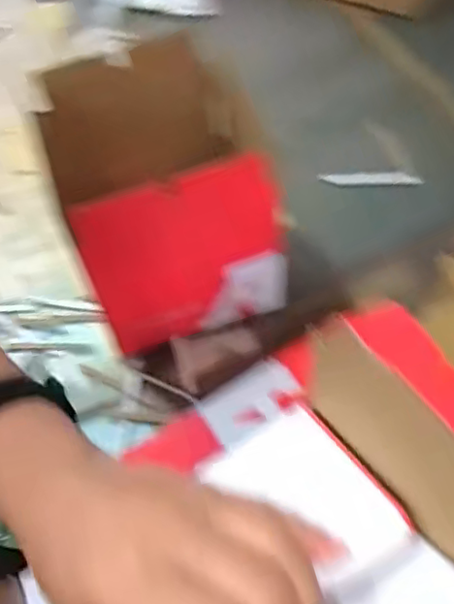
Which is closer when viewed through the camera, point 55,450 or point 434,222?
point 55,450

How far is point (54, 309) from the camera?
67.5 cm

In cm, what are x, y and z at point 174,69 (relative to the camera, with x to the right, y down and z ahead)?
(-5.1, -21.8, 60.8)

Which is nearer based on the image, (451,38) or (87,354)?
(87,354)

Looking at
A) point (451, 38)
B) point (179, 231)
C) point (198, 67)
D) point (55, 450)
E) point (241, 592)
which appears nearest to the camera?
point (241, 592)

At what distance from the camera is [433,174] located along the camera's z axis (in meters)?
0.743

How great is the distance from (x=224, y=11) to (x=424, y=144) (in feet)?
1.186

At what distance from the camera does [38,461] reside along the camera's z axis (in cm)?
27.6

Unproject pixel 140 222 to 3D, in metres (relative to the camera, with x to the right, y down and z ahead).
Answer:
(-0.075, -0.068, 0.544)

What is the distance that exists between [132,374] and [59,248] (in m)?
0.186

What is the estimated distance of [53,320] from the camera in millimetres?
664

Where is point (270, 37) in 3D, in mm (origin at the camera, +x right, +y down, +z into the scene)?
(57, -356, 883)

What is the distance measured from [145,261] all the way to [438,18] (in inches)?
22.90

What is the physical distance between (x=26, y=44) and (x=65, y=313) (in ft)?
1.570

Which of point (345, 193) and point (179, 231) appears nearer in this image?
point (179, 231)

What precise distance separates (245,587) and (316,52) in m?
0.777

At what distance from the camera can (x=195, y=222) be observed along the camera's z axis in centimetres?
54.9

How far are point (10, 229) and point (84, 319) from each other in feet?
0.550

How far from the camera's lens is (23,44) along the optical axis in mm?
931

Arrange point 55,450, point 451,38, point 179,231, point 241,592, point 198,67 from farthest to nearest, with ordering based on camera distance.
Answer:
point 451,38 > point 198,67 > point 179,231 > point 55,450 > point 241,592

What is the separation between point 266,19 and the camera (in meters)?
0.899

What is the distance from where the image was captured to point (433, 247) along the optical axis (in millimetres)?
735

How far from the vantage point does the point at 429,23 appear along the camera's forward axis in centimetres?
88.8
